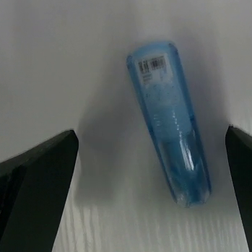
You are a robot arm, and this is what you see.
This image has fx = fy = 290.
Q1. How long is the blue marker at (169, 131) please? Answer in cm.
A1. ~8.3 centimetres

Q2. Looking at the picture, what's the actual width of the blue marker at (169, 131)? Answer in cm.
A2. ~2.4 centimetres

